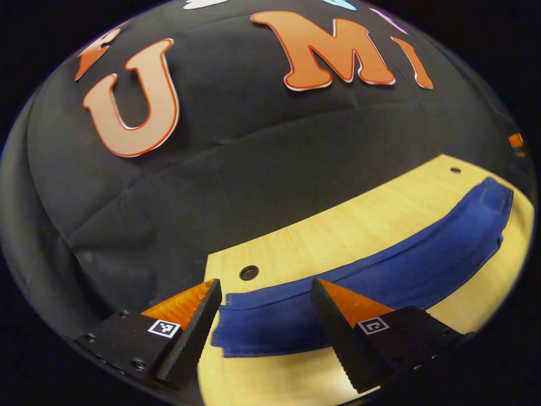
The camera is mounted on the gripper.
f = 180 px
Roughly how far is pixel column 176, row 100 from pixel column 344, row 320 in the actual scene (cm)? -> 48.0 cm
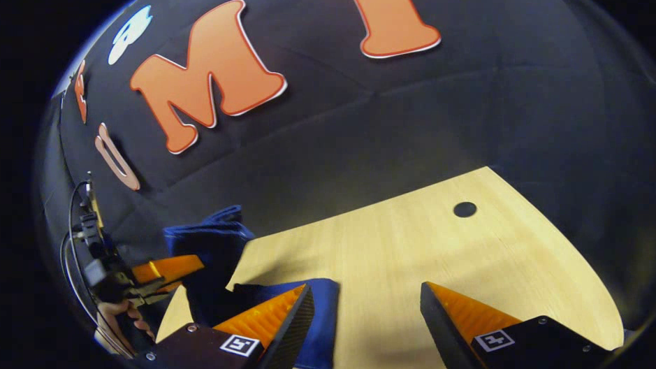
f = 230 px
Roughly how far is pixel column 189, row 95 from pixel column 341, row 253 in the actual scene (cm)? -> 54.6 cm
